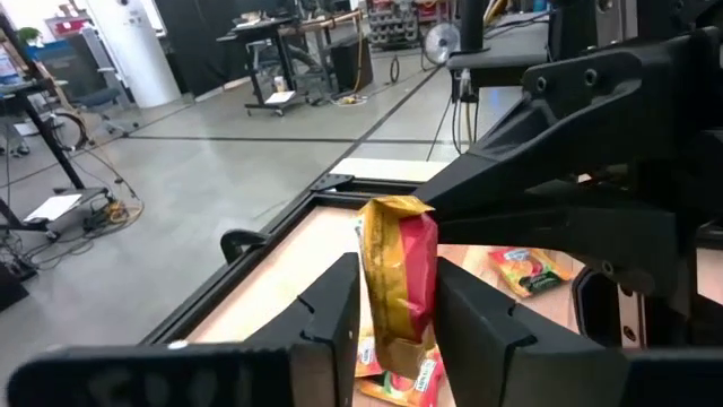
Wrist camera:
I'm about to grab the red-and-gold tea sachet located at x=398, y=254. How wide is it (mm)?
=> 16 mm
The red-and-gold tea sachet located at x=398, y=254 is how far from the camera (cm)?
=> 9.0 cm
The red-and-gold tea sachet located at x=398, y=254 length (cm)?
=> 4.6 cm
